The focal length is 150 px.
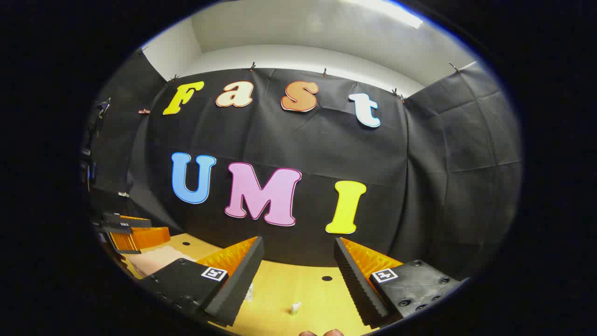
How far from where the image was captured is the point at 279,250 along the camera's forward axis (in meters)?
0.683

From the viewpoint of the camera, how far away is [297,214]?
679 mm

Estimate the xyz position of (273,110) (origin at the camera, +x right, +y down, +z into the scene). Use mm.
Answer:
(-148, -387, 764)

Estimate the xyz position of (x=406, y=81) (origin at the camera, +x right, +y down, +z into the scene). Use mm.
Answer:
(1027, -984, 889)

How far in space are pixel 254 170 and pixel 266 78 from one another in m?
0.733

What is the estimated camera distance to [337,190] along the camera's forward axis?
2.255 ft

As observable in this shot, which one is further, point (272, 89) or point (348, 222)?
point (272, 89)

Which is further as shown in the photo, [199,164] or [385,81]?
[385,81]

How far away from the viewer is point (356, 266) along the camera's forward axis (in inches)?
3.12

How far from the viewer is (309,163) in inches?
27.78

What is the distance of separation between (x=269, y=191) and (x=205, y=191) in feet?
1.214

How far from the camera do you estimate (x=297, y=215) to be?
26.73 inches

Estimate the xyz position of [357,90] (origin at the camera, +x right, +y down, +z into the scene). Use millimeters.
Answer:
(393, -619, 813)

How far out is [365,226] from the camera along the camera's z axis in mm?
663

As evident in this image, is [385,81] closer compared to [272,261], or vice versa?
[272,261]

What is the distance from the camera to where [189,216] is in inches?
27.55

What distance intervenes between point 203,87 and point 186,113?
0.280m

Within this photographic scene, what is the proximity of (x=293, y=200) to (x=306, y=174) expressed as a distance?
6.03 inches

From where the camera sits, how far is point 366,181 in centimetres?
69.2

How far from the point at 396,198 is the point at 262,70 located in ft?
4.245

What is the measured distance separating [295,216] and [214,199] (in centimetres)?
44.6
